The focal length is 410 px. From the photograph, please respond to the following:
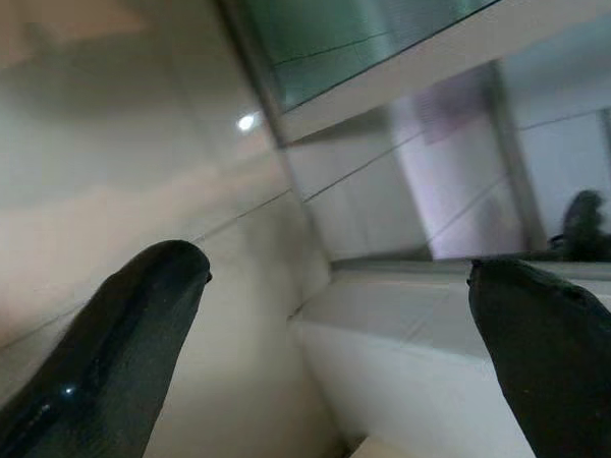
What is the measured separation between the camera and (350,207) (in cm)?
93.7

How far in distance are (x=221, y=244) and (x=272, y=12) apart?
1.565 feet

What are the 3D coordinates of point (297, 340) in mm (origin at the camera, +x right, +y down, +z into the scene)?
(-16, 237, 875)

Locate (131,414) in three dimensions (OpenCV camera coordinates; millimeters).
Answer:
(-29, 31, 69)

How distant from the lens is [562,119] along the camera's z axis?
1.090 metres

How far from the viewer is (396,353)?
0.643m

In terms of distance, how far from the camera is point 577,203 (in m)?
1.160

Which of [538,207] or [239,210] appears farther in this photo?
[538,207]

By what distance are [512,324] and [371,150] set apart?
35.46 inches

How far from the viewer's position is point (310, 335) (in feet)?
2.763

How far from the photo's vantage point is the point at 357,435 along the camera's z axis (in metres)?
0.874

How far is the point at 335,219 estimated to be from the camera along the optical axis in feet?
3.012

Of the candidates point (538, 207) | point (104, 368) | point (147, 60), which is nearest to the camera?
point (104, 368)

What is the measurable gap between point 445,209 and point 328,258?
404 millimetres

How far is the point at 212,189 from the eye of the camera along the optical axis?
78.8 centimetres

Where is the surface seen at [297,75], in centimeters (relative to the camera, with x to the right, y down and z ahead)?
(-1.6, -31.4, 84.6)

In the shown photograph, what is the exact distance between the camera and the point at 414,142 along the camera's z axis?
103.4 centimetres

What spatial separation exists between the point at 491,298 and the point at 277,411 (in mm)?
840

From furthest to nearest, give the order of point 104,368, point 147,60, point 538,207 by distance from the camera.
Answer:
point 538,207 → point 147,60 → point 104,368

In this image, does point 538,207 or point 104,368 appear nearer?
point 104,368

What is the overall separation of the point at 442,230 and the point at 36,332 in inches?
36.71

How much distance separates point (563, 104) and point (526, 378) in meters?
1.223

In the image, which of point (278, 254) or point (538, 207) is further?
point (538, 207)
